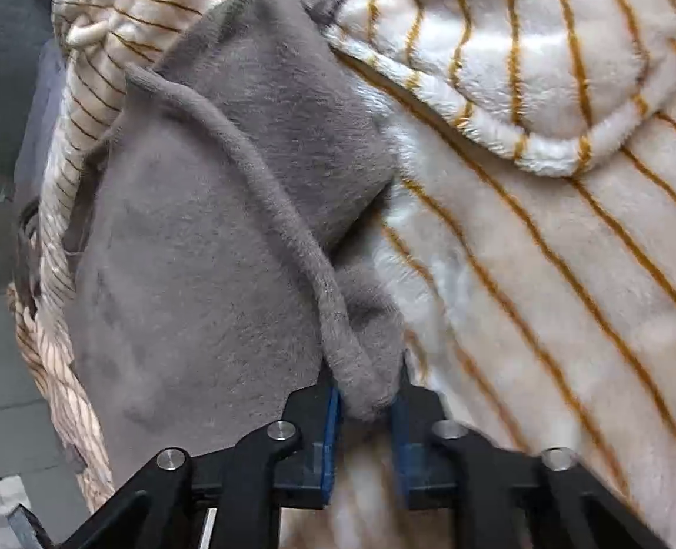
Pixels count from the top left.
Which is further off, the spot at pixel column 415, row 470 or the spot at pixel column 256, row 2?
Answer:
The spot at pixel column 256, row 2
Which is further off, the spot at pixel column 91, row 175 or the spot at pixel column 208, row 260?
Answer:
The spot at pixel column 91, row 175
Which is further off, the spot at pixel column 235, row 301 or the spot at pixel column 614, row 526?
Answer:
The spot at pixel column 235, row 301
